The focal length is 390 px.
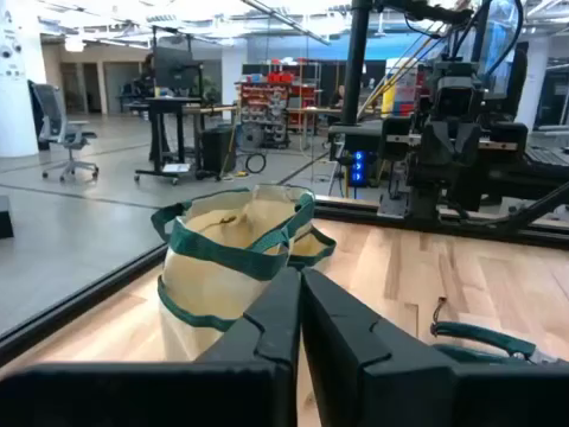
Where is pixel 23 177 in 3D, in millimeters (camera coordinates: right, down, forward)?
(-2667, -369, 3758)

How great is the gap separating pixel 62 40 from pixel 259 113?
278.6 centimetres

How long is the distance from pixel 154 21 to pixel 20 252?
3.45 m

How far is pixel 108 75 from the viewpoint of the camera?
4.90m

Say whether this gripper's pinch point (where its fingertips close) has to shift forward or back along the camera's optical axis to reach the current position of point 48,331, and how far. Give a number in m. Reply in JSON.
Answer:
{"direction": "forward", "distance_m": 0.288}

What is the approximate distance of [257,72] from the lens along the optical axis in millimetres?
4585

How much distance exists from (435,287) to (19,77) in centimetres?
500.3

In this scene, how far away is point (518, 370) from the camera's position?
3.7 centimetres

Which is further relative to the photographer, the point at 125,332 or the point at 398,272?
the point at 398,272

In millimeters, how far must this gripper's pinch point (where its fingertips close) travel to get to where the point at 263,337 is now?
45

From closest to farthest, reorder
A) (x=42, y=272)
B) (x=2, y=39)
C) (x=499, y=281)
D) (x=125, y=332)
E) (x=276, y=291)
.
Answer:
(x=276, y=291) < (x=125, y=332) < (x=499, y=281) < (x=42, y=272) < (x=2, y=39)

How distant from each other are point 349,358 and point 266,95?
15.025ft

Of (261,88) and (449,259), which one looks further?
(261,88)

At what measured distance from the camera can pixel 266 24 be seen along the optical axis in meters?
4.56

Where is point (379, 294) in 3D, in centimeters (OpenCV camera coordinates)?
(12.8, 11.0, 52.4)

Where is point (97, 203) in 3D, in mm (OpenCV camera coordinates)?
(-1606, -86, 3213)

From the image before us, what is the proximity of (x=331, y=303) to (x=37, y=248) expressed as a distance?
9.222ft

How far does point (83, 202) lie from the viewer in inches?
127.35

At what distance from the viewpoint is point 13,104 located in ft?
13.43

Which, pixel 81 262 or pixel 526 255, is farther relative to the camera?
pixel 81 262

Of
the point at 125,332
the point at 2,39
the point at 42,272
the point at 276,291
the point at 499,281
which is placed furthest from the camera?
the point at 2,39

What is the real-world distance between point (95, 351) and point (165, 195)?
3150mm

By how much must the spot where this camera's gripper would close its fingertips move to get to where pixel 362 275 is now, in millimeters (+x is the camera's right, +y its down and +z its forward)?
(110, 73, 466)

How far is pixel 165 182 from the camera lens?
12.487 ft

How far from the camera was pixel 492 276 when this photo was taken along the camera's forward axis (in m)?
0.58

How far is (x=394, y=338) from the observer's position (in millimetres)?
67

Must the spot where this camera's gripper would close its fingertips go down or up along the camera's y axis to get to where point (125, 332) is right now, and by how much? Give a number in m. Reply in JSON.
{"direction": "down", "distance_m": 0.112}
